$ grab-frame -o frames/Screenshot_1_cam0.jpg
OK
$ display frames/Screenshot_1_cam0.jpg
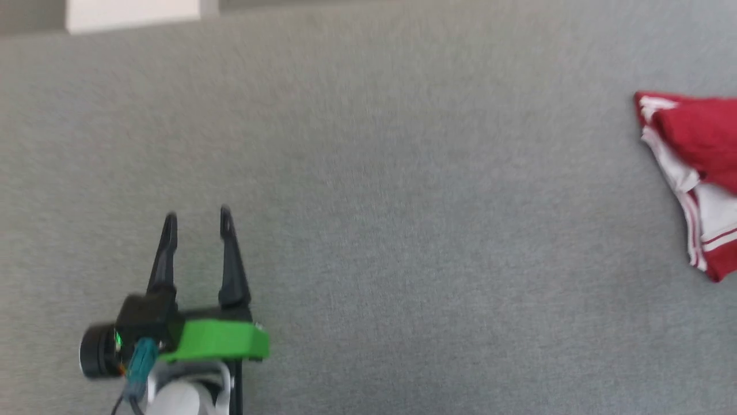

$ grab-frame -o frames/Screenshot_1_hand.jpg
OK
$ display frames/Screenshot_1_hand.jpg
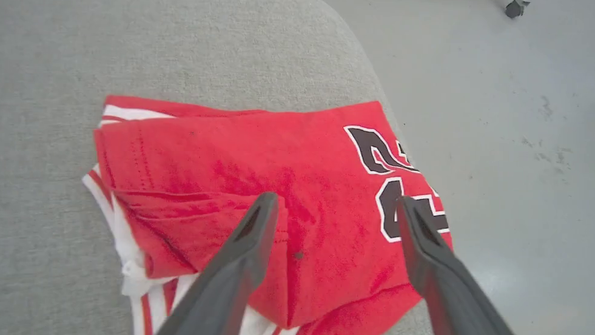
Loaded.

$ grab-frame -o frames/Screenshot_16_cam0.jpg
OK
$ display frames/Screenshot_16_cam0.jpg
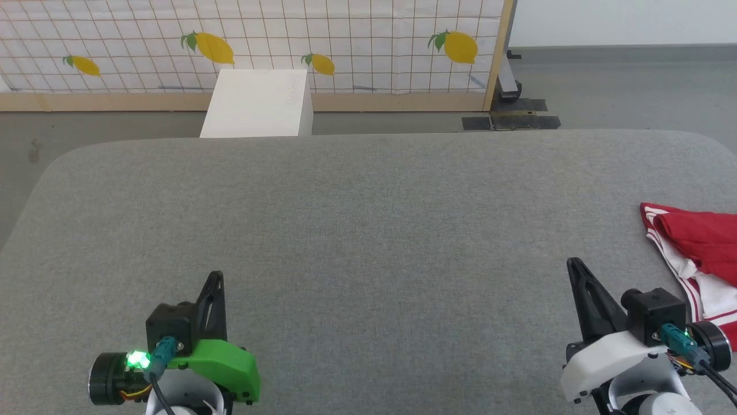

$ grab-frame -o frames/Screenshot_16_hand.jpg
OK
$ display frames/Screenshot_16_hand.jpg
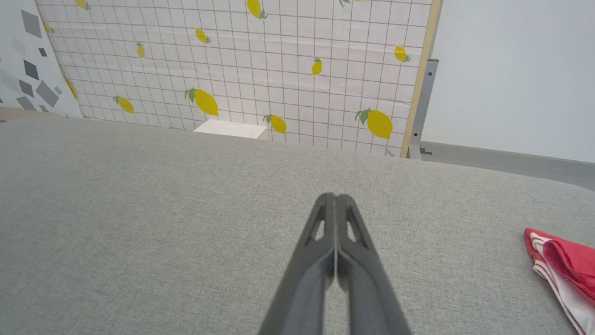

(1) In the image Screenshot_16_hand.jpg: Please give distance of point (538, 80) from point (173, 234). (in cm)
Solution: 107.1
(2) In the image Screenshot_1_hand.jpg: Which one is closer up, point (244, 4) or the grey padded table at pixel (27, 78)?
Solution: grey padded table at pixel (27, 78)
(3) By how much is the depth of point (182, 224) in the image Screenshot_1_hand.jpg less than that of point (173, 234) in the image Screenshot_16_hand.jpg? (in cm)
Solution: 15.4
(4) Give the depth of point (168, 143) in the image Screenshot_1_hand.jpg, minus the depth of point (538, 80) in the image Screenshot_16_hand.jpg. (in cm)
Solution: -67.2
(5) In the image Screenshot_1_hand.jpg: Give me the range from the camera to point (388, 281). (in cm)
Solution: 18.9
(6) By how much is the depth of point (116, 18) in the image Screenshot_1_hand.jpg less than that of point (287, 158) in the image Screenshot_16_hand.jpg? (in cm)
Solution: 18.2
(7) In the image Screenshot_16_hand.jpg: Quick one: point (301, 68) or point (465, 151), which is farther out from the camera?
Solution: point (465, 151)
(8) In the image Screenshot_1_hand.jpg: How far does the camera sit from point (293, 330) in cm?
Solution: 16.6
